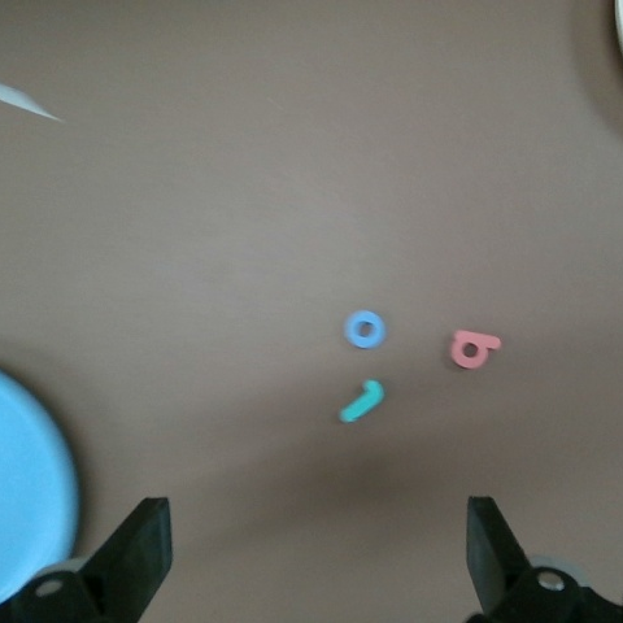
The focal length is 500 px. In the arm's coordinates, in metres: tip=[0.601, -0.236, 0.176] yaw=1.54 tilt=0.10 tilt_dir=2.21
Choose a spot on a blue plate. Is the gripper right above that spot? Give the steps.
Blue plate: pixel (5, 502)
Where the gripper would land: (316, 403)
Error right in the picture ≈ -0.198 m
Error up in the picture ≈ -0.056 m
Picture right, in the arm's axes = (cos(yaw), sin(yaw)) = (cos(1.54), sin(1.54)) = (0.031, 1.000)
Picture up, in the arm's axes = (-sin(yaw), cos(yaw)) = (-1.000, 0.031)
Move = error right × picture right + error up × picture up = -0.198 × (0.031, 1.000) + (-0.056) × (-1.000, 0.031) = (0.050, -0.200) m
New position = tip + move = (0.601, -0.236) + (0.050, -0.200) = (0.651, -0.436) m
Length of the move = √(0.050² + (-0.200)²) = 0.206 m
Lined up (within 0.02 m)? 0.206 ≥ 0.02, so no
